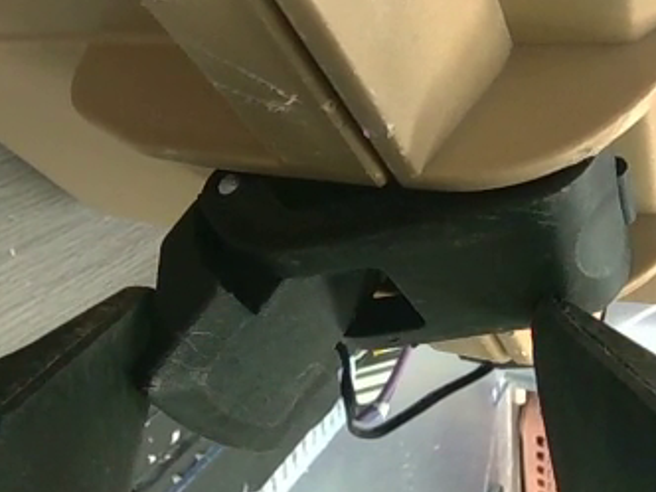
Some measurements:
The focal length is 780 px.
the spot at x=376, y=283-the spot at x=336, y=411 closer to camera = the spot at x=376, y=283
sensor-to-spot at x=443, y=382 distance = 66 cm
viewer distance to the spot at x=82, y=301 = 30 cm
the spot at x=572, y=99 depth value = 11 cm
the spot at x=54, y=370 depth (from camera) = 10 cm
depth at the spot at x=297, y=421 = 16 cm
